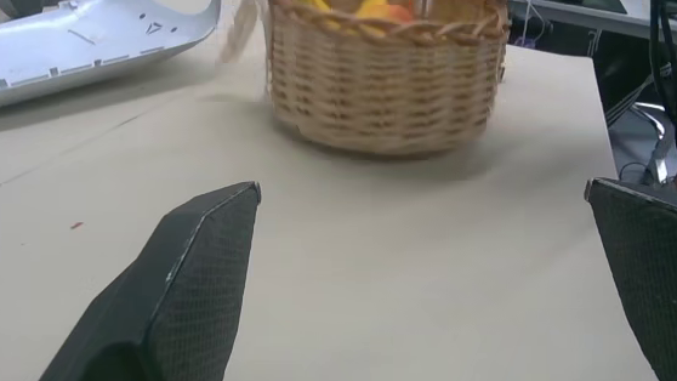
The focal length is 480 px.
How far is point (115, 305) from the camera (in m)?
0.059
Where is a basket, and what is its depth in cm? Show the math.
Pixel: (387, 87)
Edge pixels: (267, 3), (507, 33)
Span in pixels = sqrt((507 - 267)^2 + (33 - 3)^2) = 242 px
Real span ≈ 17.4 cm
Depth = focal length * real span / span in pixels = 480 * 17.4 / 242 = 34.5 cm
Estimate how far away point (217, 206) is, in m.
0.080
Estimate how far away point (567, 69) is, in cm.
65.5
